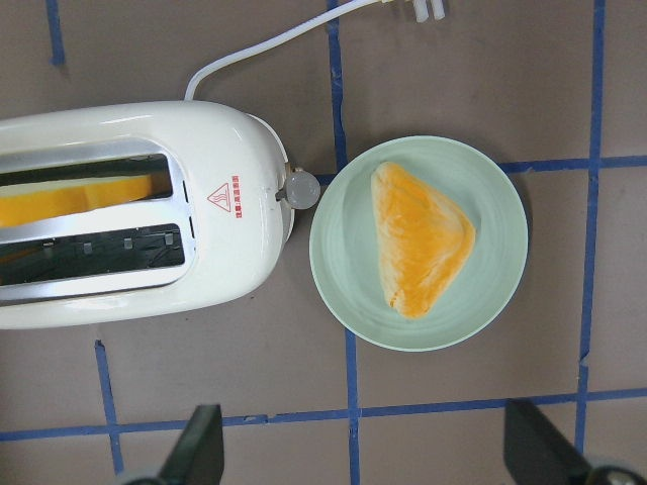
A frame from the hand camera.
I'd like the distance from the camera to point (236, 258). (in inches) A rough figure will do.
11 inches.

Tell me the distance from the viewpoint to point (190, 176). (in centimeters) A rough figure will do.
28 centimeters.

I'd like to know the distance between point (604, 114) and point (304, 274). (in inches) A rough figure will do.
12 inches.

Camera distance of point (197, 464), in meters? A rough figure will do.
0.12 meters.

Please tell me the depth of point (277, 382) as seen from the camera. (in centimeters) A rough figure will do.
47 centimeters.

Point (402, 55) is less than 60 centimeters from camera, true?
Yes.

